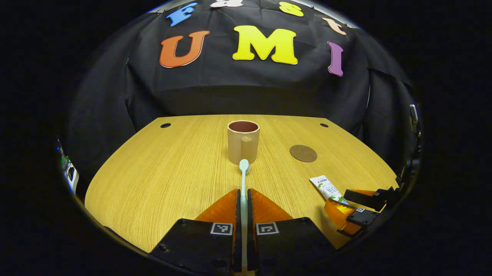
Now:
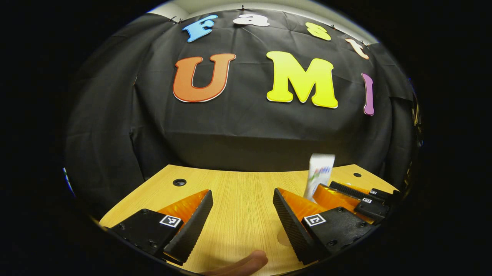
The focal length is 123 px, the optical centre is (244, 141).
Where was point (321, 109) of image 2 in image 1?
[280, 64]
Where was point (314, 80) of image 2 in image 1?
[274, 44]
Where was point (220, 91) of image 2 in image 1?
[196, 56]
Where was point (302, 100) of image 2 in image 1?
[262, 58]
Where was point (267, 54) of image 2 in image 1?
[235, 28]
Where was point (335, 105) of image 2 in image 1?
[294, 62]
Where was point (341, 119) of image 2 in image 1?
[301, 73]
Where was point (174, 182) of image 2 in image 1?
[161, 126]
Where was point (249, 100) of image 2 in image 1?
[218, 60]
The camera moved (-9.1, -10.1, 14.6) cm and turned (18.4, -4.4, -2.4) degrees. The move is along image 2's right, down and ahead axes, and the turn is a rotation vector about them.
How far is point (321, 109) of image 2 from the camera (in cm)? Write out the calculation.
In image 1: (280, 64)
Lens distortion: too large to triangulate
Estimated depth ≈ 44.4 cm
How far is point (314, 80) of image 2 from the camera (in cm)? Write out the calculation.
In image 1: (274, 44)
Lens distortion: too large to triangulate
Estimated depth ≈ 41.7 cm
